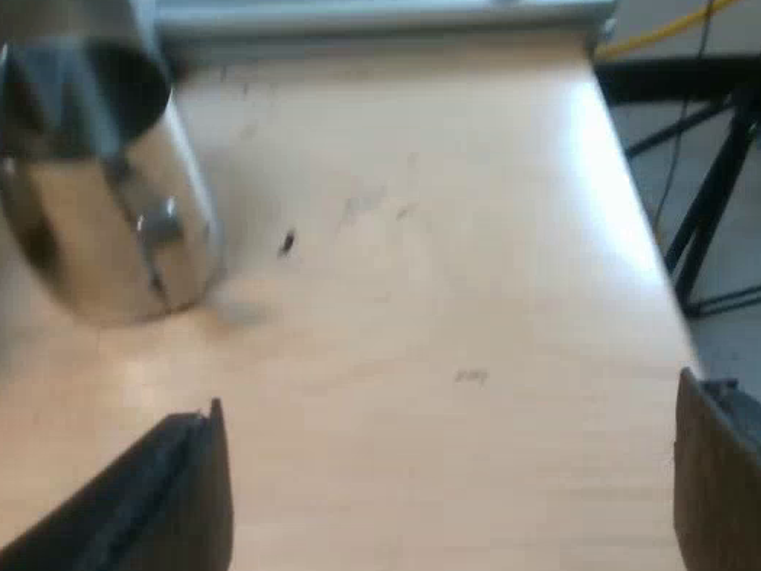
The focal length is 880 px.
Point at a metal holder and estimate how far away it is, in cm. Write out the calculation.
Position in the image: (94, 196)
Endpoints: (43, 42), (143, 320)
Size in the image = √((143 - 43)² + (320 - 42)²) = 295 px
Actual size ≈ 11.2 cm
Depth = focal length × actual size / size in the image = 880 × 11.2 / 295 = 33.4 cm
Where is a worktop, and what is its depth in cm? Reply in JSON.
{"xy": [435, 254], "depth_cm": 39.4}
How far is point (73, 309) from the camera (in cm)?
36.4
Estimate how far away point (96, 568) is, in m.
0.07
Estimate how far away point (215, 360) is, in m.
0.35
